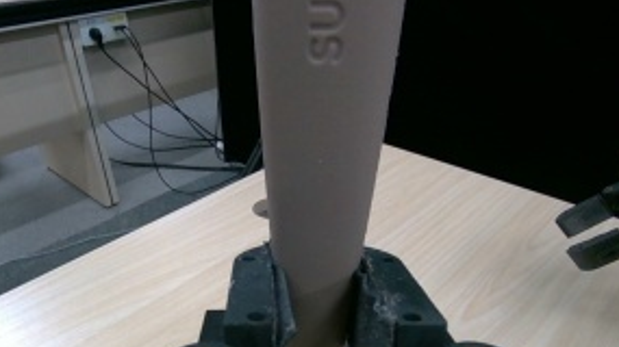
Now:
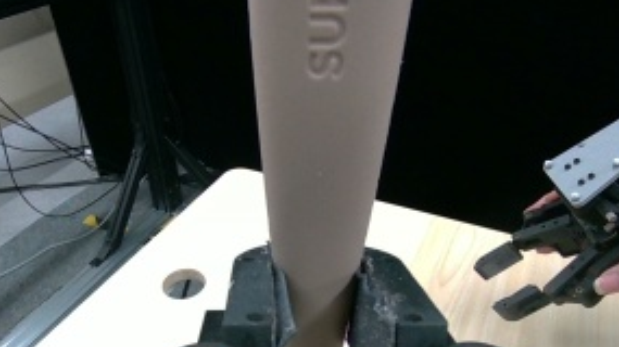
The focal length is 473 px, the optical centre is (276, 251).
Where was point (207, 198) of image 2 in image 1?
hidden
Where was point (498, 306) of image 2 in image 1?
[573, 251]
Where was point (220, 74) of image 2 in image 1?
hidden
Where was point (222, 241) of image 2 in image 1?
hidden
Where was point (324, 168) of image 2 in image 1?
moved
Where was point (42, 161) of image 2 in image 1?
[179, 146]
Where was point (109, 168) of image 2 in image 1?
[235, 156]
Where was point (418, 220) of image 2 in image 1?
[518, 196]
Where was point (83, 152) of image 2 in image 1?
[215, 144]
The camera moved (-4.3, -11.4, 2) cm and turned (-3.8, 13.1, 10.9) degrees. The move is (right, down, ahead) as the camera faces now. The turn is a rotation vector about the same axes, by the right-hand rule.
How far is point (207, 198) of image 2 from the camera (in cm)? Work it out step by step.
In image 1: hidden, so can't triangulate
Depth ≈ 67.7 cm
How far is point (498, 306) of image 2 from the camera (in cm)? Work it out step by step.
In image 1: (573, 251)
Lens distortion: small
With the camera's turn undone = (573, 251) rotated by (3.8, -13.1, -10.9) degrees = (433, 180)
Shift in y = 180 - 306 = -126 px
Pixels from centre = 180 - 251 = -71 px
Depth = (focal length · move down - pixels from centre · move ahead) / shift = (473 · (-11.4) - (-71) · 2) / (-126) = (-5392.2 - (-142)) / (-126) = -5250.2 / (-126) = 41.7 cm
